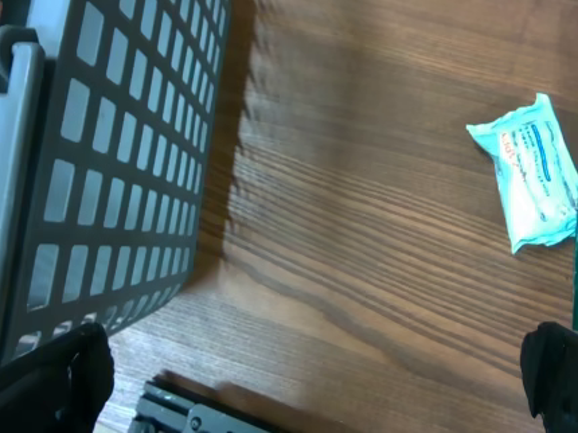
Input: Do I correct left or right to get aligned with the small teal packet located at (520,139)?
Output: right
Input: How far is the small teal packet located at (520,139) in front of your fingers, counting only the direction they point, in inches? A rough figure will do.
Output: Roughly 11 in.
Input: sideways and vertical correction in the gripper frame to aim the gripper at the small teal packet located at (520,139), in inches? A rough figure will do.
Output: 6 in to the right, 2 in down.
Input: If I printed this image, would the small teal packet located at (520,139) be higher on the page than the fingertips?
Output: Yes.
